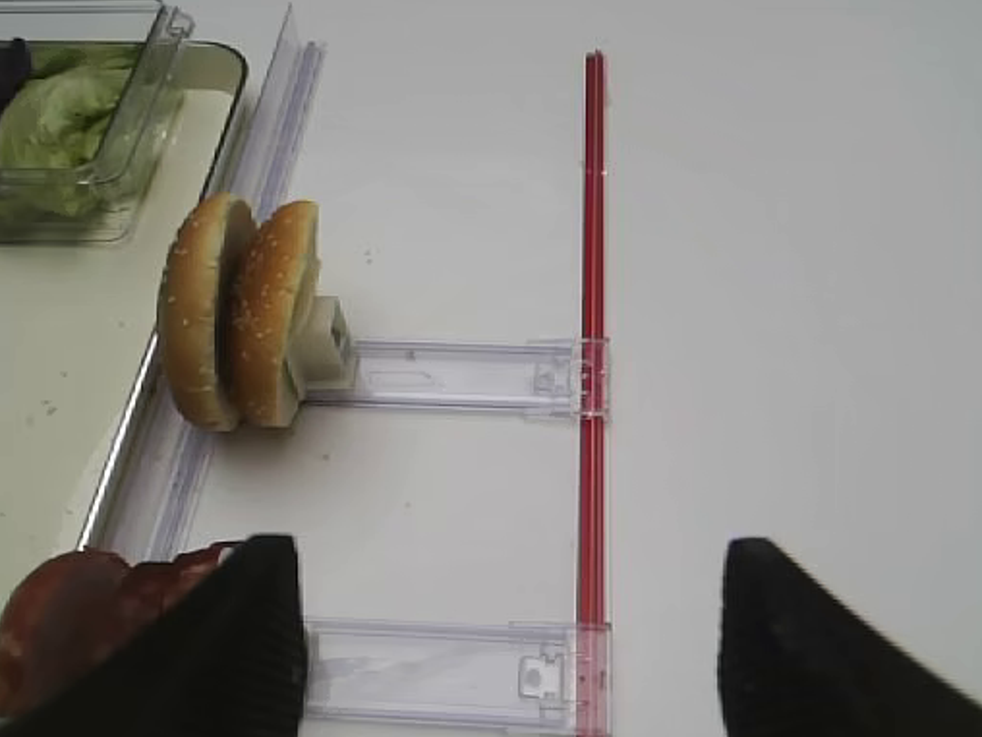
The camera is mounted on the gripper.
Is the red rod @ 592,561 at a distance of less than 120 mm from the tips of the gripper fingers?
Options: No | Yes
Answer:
No
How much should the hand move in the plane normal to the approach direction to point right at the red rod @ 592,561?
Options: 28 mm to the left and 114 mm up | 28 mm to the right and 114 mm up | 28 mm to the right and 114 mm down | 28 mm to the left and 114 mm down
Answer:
28 mm to the right and 114 mm down
